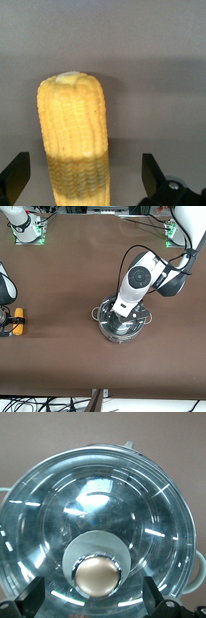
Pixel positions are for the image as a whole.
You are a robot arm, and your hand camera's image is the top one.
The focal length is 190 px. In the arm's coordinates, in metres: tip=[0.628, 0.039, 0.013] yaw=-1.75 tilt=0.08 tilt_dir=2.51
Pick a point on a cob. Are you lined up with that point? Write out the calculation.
Cob: at (74, 127)
Going straight down, the gripper lands at: (87, 157)
Gap right in the picture ≈ -0.005 m
Gap up in the picture ≈ 0.041 m
Picture right, in the arm's axes = (cos(yaw), sin(yaw)) = (cos(-1.75), sin(-1.75)) = (-0.178, -0.984)
Picture up, in the arm's axes = (-sin(yaw), cos(yaw)) = (0.984, -0.178)
Move = gap right · picture right + gap up · picture up = -0.005 · (-0.178, -0.984) + 0.041 · (0.984, -0.178) = (0.041, -0.002) m
New position = tip + move = (0.628, 0.039) + (0.041, -0.002) = (0.669, 0.037) m
Distance to move = √(0.041² + (-0.002)²) = 0.041 m
Lined up (within 0.02 m)? 0.041 ≥ 0.02, so no
